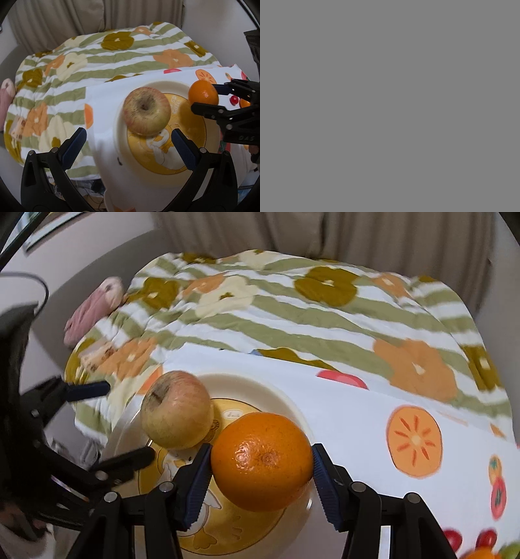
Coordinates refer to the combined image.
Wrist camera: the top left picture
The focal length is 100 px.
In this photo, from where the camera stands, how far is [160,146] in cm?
15.2

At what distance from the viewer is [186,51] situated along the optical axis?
1.961 ft

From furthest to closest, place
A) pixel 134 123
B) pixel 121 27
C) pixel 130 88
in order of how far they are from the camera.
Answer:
pixel 121 27, pixel 130 88, pixel 134 123

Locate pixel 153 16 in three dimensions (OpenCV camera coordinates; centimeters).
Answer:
(30.0, -102.7, 89.0)

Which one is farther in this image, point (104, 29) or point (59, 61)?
point (104, 29)

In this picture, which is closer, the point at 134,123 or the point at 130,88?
the point at 134,123

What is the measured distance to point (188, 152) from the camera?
0.067 m

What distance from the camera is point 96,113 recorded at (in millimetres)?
196

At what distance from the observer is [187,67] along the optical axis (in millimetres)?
291

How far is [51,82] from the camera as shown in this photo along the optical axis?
0.518 metres

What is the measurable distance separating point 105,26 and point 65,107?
90.5 centimetres

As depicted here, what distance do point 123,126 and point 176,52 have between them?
0.672m

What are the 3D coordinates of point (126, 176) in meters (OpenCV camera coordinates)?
(-0.005, 0.125, 0.127)

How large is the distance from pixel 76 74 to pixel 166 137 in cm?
58.5

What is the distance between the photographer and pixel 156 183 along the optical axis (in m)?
0.097

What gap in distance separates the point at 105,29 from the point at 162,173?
3.888ft

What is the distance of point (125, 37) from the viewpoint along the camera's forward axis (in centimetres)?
67.1
